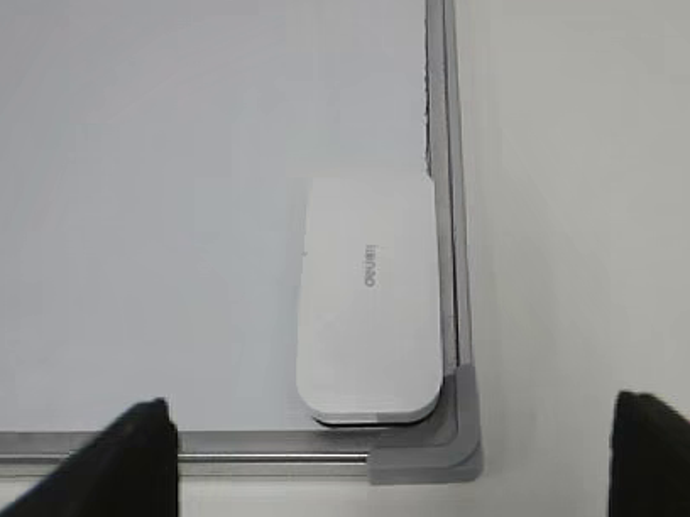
Report the depth value at pixel (609, 331).
(1) 10.5 inches
(2) 14.7 inches
(2) 14.7 inches
Which has the lower depth value, pixel (234, 117) or pixel (39, 477)?
(1) pixel (39, 477)
(2) pixel (234, 117)
(1) pixel (39, 477)
Under 40 inches from the camera, pixel (445, 100)?
(1) Yes
(2) No
(1) Yes
28 inches: is pixel (251, 102) farther than that from the camera?
(1) No
(2) Yes
(1) No
